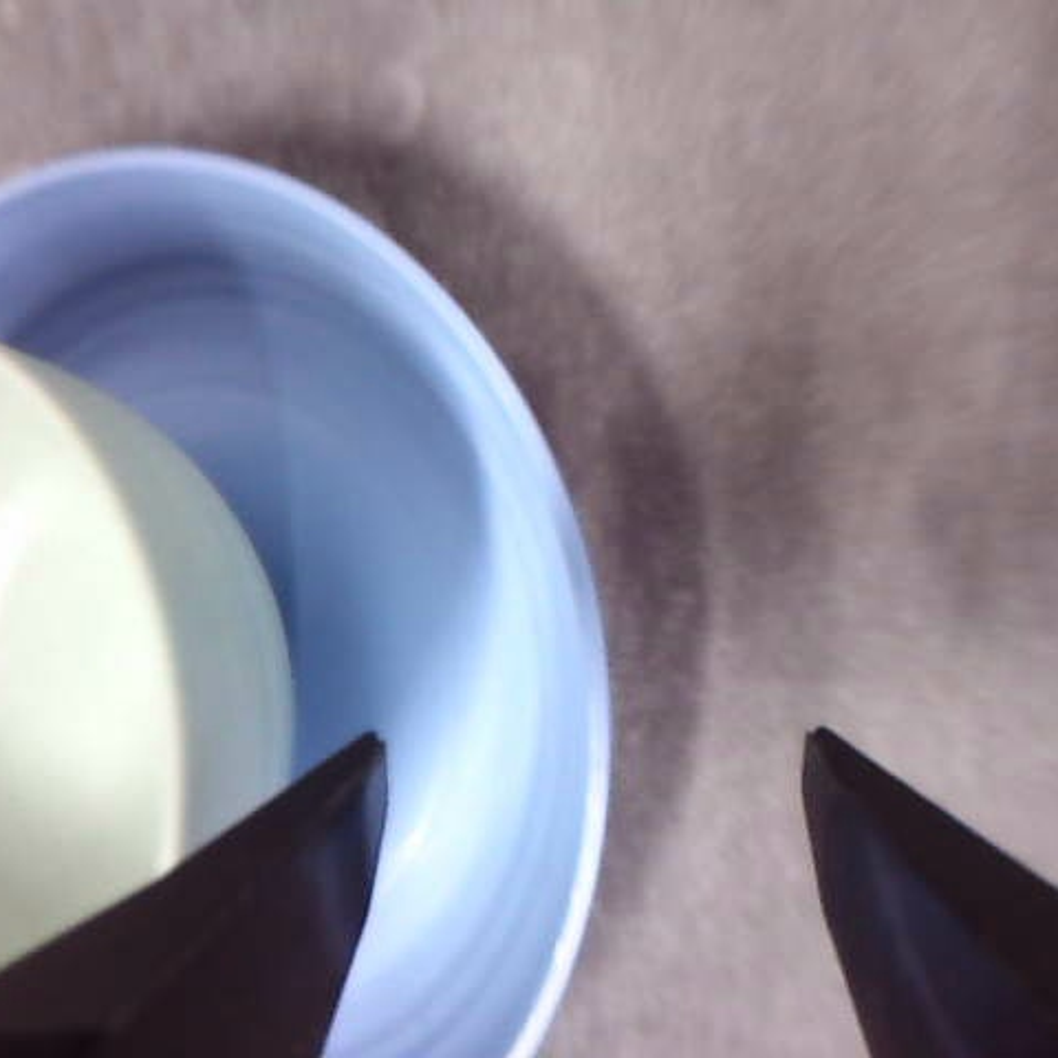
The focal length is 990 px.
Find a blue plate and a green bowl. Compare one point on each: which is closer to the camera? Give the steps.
Blue plate: pixel (466, 552), depth ≈ 19.0 cm
Green bowl: pixel (25, 660), depth ≈ 21.0 cm
Comparison: 19.0 < 21.0
Closer to the camera: blue plate
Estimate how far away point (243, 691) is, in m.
0.148
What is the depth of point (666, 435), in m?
0.177
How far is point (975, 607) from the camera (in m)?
0.159
